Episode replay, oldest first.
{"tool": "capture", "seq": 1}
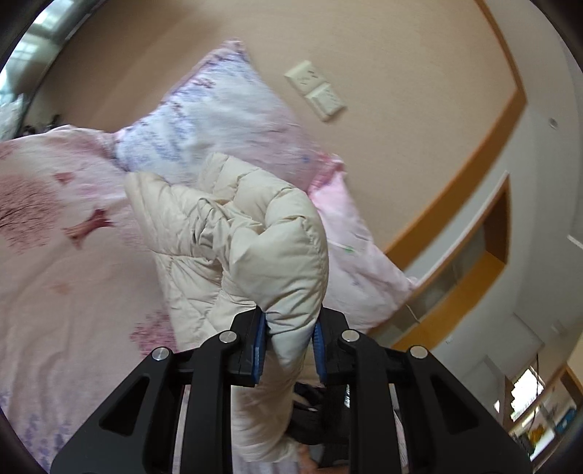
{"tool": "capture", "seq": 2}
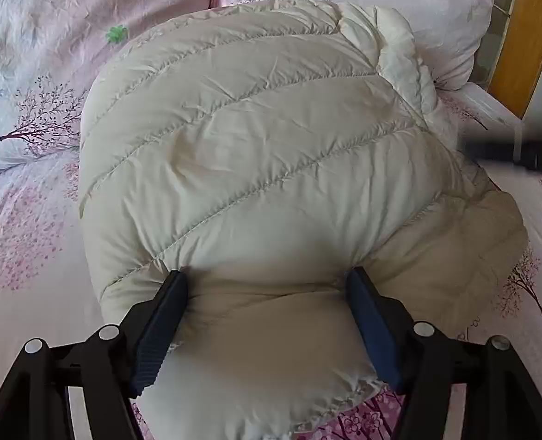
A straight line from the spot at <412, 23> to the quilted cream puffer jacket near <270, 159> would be 0.373 m long.
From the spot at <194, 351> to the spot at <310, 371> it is 0.040 m.
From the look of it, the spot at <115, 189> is 0.111 m from the camera.
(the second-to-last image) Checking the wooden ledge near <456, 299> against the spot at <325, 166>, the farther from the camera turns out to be the wooden ledge near <456, 299>.
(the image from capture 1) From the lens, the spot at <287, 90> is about 0.497 m away.
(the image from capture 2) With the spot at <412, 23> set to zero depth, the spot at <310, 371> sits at -0.211 m.
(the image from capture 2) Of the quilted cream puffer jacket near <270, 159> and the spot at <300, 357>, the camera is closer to the spot at <300, 357>.
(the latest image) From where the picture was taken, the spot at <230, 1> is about 0.267 m away.
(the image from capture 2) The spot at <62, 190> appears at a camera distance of 0.231 m.
